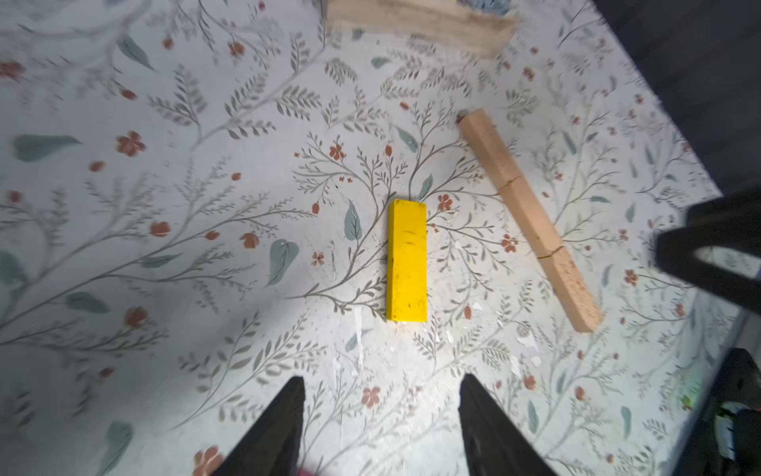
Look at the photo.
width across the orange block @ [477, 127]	1 in
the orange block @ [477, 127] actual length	3 in
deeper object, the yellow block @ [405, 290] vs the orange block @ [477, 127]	The orange block
